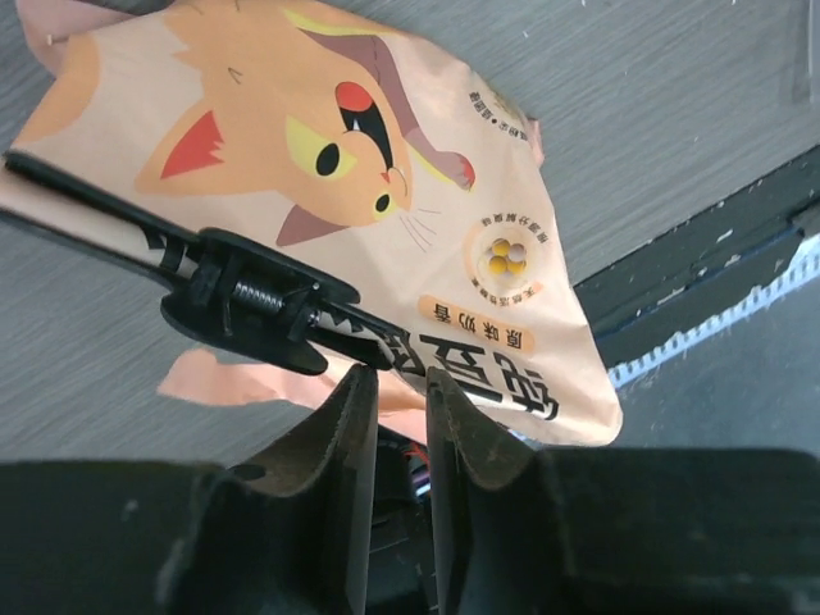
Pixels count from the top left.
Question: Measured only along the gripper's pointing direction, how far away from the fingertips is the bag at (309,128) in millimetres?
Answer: 70 millimetres.

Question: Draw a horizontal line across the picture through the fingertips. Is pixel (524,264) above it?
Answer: Yes.

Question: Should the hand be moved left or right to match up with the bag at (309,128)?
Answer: Left.

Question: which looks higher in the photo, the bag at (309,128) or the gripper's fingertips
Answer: The bag at (309,128).

